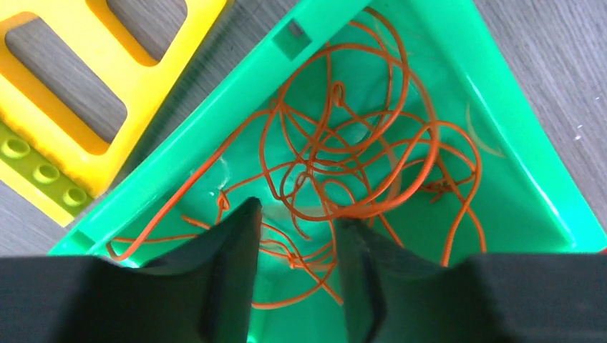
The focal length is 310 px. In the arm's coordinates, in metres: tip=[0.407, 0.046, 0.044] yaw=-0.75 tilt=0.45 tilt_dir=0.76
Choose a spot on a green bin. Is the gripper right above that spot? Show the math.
Green bin: pixel (530, 206)
Going straight down, the gripper lands at: (296, 185)
Gap right in the image ≈ 0.079 m
Gap up in the image ≈ 0.025 m, ignoring height (the point only appears below the landing spot because of the viewpoint)
Image right, in the arm's axes = (cos(yaw), sin(yaw)) = (cos(-0.75), sin(-0.75)) = (0.732, -0.682)
Image up, in the arm's axes = (-sin(yaw), cos(yaw)) = (0.682, 0.732)
Move = gap right × image right + gap up × image up = 0.079 × (0.732, -0.682) + 0.025 × (0.682, 0.732) = (0.075, -0.036) m
Goal = tip + move = (0.407, 0.046) + (0.075, -0.036) = (0.482, 0.010) m
Length of the move = √(0.075² + (-0.036)²) = 0.083 m
Lined up (within 0.02 m)? 0.083 ≥ 0.02, so no
